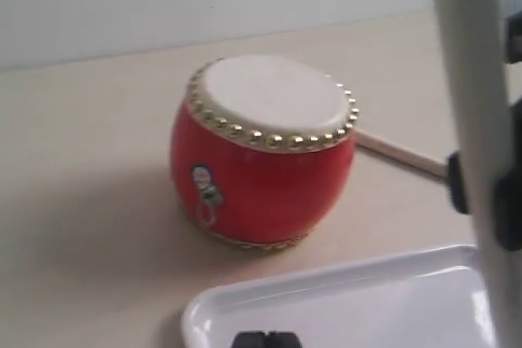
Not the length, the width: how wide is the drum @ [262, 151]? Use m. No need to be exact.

Something like 0.13 m.

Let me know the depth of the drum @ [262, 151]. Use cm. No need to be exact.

Looks like 34 cm.

